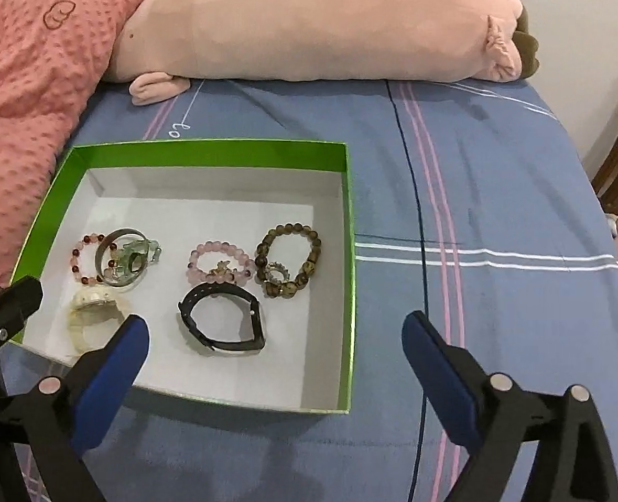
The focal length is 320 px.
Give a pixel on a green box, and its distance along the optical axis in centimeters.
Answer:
(347,220), 23.4 centimeters

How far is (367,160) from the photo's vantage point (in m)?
0.35

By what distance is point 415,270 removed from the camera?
0.29 metres

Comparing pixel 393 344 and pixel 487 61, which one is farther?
pixel 487 61

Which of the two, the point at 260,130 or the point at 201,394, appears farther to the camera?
the point at 260,130

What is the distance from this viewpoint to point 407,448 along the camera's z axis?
0.709ft

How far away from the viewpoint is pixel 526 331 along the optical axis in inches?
10.22

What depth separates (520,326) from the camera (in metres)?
0.26

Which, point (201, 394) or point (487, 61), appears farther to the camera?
point (487, 61)

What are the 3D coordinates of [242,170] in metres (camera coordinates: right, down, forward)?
(-0.061, -0.075, 0.289)

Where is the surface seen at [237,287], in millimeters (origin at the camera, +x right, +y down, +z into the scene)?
(-57, 30, 253)

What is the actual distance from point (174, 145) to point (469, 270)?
303 millimetres

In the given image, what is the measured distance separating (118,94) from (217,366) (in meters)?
0.45

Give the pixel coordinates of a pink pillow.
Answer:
(309, 10)

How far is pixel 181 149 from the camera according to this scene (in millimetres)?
265

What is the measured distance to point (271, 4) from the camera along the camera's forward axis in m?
0.32

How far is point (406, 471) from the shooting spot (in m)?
0.21

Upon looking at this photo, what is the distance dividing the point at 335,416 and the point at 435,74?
0.44m

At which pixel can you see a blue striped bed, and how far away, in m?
(465, 210), 0.323 m

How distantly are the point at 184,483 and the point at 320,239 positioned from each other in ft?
0.81
